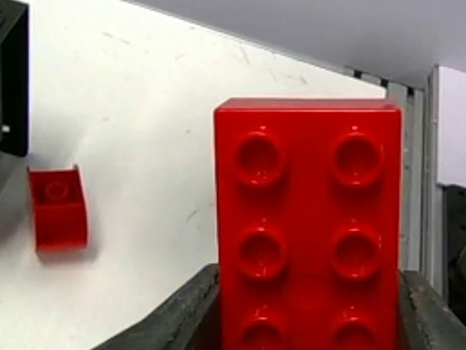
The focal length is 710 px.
In distance from the camera, the glossy red studded brick @ (x=56, y=190) compared with the red lego @ (x=306, y=166) is farther.
Compared with the red lego @ (x=306, y=166), the glossy red studded brick @ (x=56, y=190) sits to the left in the photo.
